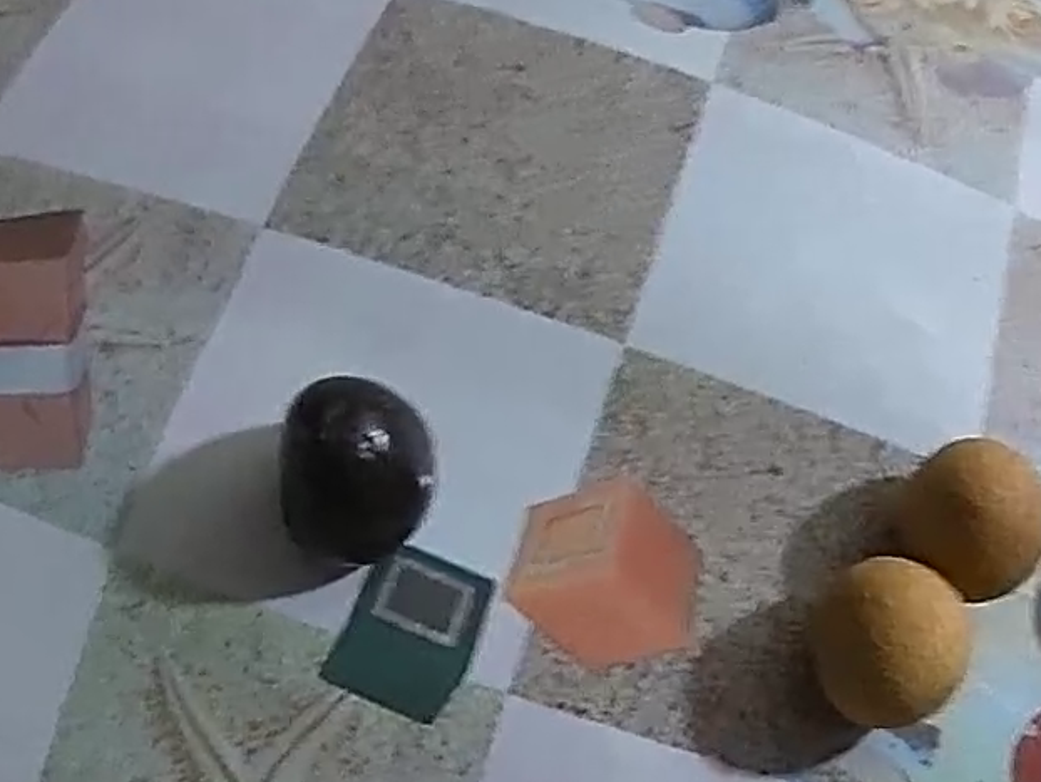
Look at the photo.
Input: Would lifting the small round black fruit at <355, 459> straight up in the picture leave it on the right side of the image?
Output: no
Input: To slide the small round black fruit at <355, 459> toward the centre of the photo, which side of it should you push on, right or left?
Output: left
